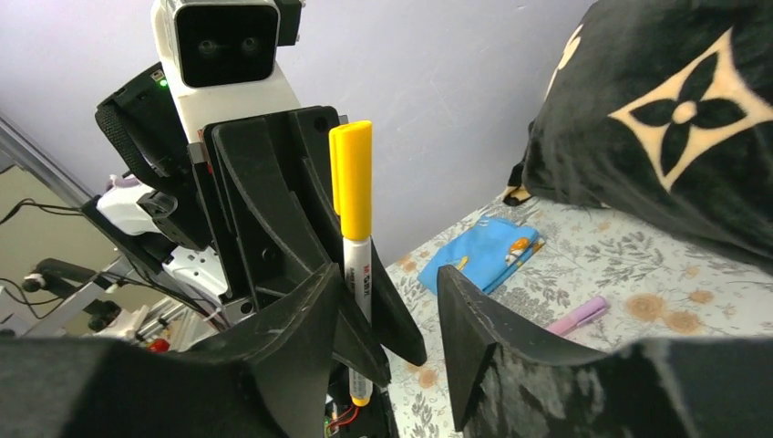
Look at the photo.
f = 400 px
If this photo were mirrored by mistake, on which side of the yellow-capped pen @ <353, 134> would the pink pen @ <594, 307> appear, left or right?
left
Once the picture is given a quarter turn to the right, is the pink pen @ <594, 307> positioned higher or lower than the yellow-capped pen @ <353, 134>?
lower
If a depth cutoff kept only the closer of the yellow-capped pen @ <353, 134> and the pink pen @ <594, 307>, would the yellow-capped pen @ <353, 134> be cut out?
no
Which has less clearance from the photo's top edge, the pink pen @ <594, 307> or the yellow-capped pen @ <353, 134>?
the yellow-capped pen
